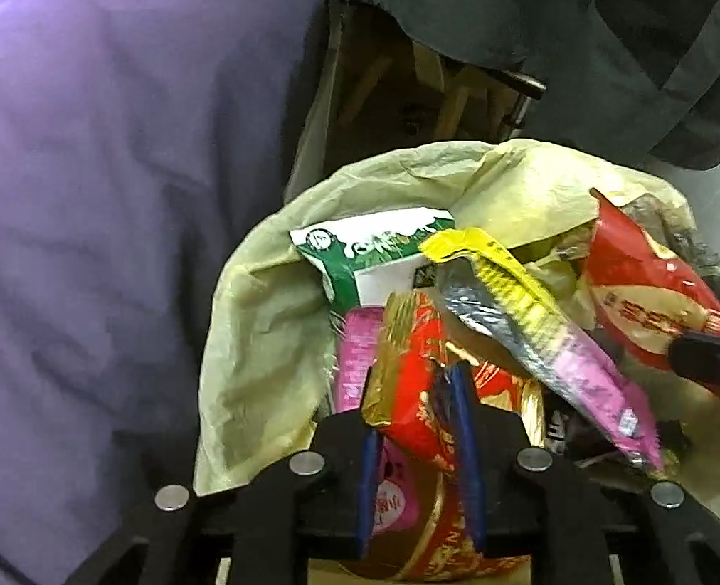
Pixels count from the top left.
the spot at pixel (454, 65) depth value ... 51.8 centimetres
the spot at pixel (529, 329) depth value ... 14.8 centimetres
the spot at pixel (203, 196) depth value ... 21.7 centimetres
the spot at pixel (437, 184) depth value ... 20.0 centimetres
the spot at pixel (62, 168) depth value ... 20.2 centimetres
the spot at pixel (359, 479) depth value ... 7.9 centimetres
